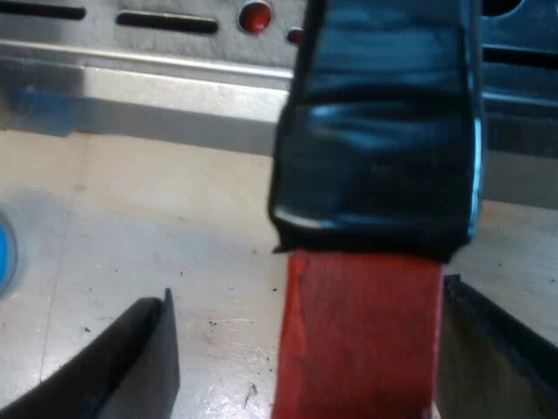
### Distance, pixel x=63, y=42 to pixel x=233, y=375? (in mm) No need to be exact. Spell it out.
One hundred forty-one millimetres.

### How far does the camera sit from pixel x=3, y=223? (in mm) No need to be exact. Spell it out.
Two hundred forty-eight millimetres.

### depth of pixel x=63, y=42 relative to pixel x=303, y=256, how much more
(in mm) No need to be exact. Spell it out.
One hundred nineteen millimetres.

